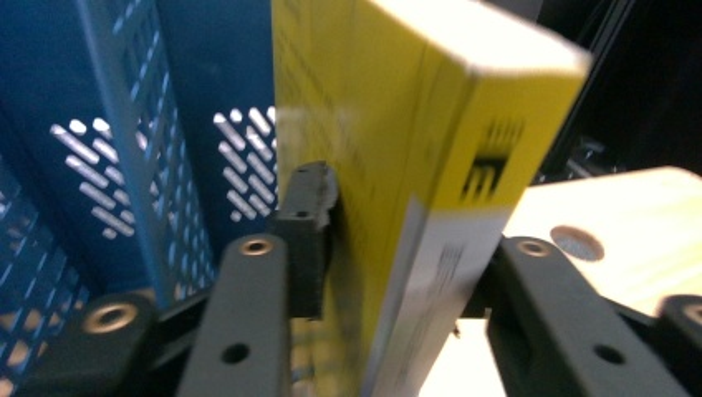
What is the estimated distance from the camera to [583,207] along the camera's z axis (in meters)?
0.387

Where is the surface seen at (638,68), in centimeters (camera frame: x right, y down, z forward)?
(97.1, -44.0, 120.5)

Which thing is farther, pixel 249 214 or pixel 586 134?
pixel 586 134

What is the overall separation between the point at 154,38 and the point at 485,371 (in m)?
0.268

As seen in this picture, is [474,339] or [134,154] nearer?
[134,154]

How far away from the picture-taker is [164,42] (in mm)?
177

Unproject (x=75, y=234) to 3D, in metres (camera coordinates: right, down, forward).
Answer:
(-0.177, 0.023, 0.229)

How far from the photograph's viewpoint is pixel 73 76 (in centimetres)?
17.6

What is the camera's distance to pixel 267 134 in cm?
22.8

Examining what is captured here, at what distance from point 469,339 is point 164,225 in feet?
0.720

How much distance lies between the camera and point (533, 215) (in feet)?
1.215

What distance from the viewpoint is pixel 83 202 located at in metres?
0.220

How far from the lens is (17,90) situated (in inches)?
6.81

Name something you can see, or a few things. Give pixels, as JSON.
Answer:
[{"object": "crate", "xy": [106, 124]}, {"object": "book", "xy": [431, 149]}]

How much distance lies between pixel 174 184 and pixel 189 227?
1.20 inches

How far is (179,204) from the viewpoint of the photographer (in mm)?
160

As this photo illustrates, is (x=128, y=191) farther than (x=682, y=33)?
No

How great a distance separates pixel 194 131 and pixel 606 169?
159.2 centimetres
